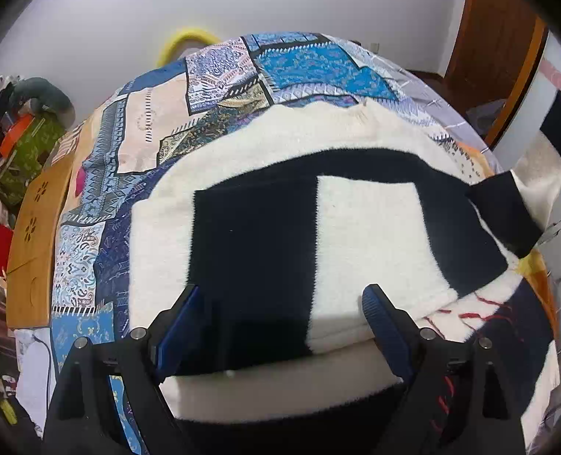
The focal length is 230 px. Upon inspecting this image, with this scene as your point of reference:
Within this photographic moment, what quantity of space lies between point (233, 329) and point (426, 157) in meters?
0.289

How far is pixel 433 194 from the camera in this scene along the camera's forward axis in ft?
0.602

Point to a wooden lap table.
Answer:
(36, 225)

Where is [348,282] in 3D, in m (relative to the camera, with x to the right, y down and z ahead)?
(0.043, 0.035, 0.138)

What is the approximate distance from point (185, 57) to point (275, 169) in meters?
0.573

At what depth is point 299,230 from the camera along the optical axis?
0.537ft

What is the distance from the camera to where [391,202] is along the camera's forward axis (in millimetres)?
174

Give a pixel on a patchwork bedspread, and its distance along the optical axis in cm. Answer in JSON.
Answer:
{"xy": [216, 86], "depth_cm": 41.7}

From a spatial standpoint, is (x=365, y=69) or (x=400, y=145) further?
(x=365, y=69)

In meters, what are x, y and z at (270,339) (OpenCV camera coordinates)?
(-0.006, 0.064, 0.120)

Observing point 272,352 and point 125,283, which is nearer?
point 272,352

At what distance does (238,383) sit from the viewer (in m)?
0.106

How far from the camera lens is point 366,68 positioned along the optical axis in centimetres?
38.4

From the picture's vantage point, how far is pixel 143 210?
0.619 feet

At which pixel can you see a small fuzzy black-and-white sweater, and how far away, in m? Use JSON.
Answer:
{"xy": [355, 232], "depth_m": 0.158}

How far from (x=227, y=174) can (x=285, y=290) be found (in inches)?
4.69

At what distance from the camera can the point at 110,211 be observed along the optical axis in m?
0.288

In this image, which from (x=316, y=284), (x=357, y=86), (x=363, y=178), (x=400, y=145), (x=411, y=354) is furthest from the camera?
(x=357, y=86)

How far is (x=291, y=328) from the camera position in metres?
0.121

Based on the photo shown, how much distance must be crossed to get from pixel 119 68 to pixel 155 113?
1.026m
